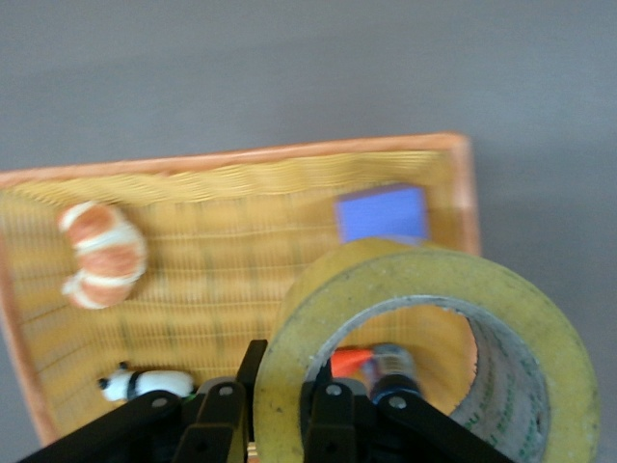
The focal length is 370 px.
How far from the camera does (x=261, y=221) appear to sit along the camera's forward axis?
1.142 feet

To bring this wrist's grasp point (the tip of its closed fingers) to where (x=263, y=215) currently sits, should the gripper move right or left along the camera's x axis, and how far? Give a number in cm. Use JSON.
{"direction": "left", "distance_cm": 3.4}

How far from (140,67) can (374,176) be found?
9.15 inches

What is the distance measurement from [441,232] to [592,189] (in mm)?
155

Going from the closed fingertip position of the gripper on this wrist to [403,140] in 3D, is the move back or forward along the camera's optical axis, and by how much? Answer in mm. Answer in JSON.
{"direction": "forward", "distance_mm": 108}

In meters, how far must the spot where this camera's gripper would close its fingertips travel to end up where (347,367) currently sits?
0.197

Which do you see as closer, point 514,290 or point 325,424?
point 325,424

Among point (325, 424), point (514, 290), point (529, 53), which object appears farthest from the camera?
point (529, 53)

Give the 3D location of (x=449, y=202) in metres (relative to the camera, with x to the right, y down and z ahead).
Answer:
(0.104, -0.025, 0.282)

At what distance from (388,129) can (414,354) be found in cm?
20.9

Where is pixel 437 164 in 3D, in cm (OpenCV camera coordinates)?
(9.6, -5.4, 28.4)

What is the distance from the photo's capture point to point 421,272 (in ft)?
0.394

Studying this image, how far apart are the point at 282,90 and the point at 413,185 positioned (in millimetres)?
144

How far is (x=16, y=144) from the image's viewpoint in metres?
0.356

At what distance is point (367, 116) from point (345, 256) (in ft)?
0.747

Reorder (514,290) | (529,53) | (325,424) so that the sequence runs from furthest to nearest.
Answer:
(529,53) > (514,290) > (325,424)

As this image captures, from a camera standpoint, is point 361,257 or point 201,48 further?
point 201,48

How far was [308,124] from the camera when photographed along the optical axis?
0.335 meters

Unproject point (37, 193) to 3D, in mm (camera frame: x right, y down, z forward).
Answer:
(-238, -37, 321)

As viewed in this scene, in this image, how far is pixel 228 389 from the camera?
0.119 meters

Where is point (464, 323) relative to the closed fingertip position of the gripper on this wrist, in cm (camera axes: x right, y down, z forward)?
(13.0, 0.7, 12.8)

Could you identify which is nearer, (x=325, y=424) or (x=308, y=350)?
(x=325, y=424)

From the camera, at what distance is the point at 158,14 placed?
12.81 inches

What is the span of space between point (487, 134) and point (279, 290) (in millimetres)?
235

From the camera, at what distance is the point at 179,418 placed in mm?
110

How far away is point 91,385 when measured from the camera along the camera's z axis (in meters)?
0.377

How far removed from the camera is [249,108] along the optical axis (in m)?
0.336
